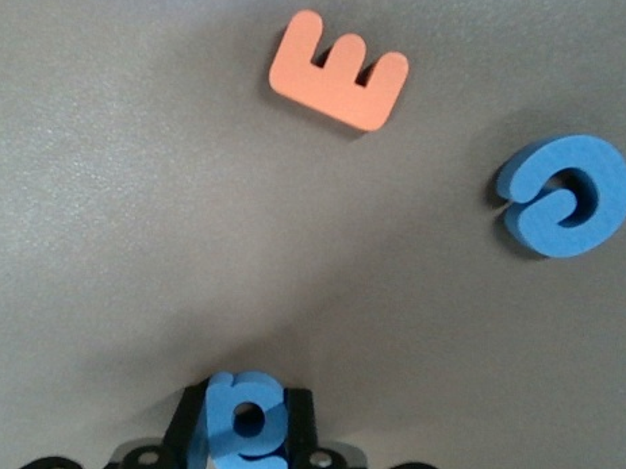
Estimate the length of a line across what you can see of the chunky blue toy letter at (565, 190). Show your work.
Actual size ≈ 3.2 cm
Edge pixels: (554, 138), (580, 253)
Size in the image = sqrt((580 - 554)^2 + (253 - 138)^2) = 118 px
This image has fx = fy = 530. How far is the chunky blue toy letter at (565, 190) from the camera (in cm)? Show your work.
Distance = focal length * actual size / size in the image = 530 * 3.2 / 118 = 14.4 cm
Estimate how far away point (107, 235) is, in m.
0.146
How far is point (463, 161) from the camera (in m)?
0.142
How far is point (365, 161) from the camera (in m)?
0.142
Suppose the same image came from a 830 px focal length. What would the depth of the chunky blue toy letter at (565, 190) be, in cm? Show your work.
Distance = focal length * actual size / size in the image = 830 * 3.2 / 118 = 22.5 cm
